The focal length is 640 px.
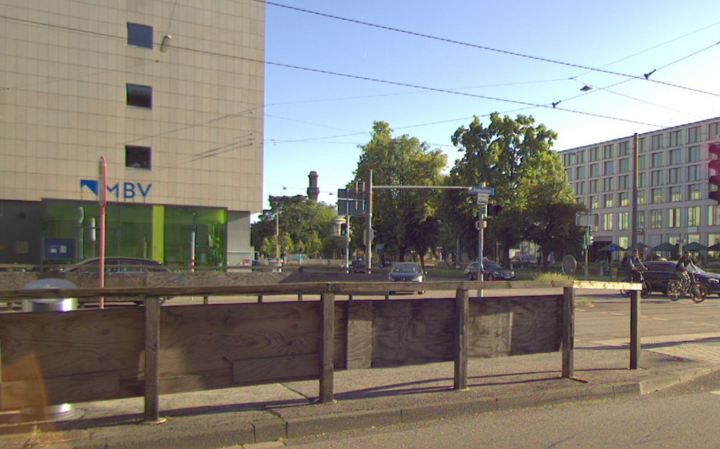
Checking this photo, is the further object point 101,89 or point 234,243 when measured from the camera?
point 234,243

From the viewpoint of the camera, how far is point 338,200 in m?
35.3

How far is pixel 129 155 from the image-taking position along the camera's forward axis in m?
45.1

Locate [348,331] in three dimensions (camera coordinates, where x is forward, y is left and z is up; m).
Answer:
(5.95, 0.09, -0.96)

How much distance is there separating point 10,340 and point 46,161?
34.7 meters

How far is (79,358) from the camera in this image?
515 centimetres

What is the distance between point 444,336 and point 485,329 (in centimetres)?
54

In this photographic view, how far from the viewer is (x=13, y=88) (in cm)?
3625

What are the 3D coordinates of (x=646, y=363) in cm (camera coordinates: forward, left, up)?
(756, -362, -169)

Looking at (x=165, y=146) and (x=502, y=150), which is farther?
(x=502, y=150)

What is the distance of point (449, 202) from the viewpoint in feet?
230

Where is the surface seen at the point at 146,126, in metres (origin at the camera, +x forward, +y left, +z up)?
(38.47, 11.79, 5.23)

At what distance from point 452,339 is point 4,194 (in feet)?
116

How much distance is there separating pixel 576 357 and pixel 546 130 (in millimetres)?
61394

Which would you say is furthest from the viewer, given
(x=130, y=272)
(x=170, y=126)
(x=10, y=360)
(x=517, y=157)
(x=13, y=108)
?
(x=517, y=157)

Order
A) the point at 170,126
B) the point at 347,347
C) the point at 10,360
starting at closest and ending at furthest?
the point at 10,360 → the point at 347,347 → the point at 170,126

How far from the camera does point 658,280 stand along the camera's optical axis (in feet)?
74.3

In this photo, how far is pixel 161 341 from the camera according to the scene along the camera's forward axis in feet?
17.6

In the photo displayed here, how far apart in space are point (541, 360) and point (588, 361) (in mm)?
620

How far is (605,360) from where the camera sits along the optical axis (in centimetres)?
782

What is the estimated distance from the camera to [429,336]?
20.7 ft

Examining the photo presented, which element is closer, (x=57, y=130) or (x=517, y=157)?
(x=57, y=130)

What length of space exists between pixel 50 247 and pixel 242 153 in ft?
39.7
